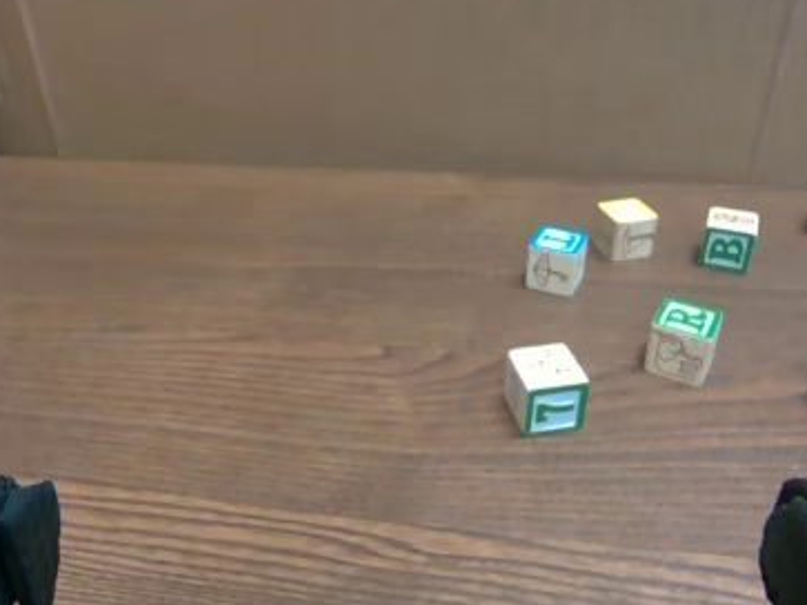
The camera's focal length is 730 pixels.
The remaining forward travel before the fingers are even with the teal-topped cube @ (730, 227) is 352 millimetres.
The sideways correction needed to align the end effector with the white-green cube @ (548, 385) is 78 millimetres right.
Depth-wise, along the approach, the white-green cube @ (548, 385) lies in front of the fingers by 203 millimetres.
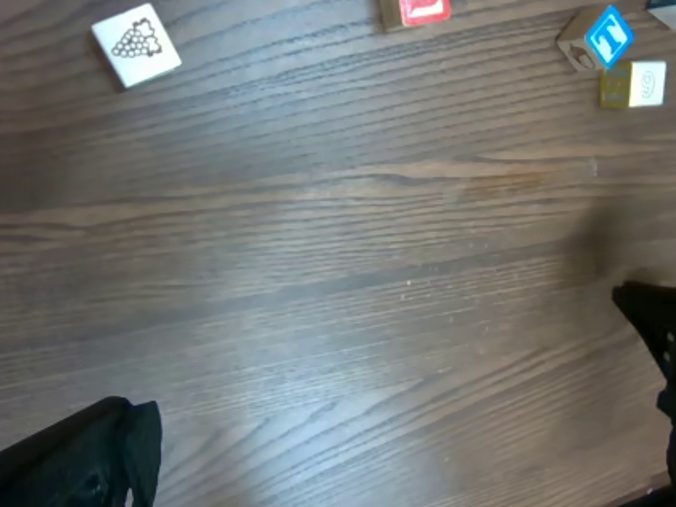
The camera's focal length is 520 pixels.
The remaining forward travel before the fingers are even with the yellow cube is 300 millimetres.
The sideways correction needed to align the end effector with the yellow cube is 165 millimetres right.
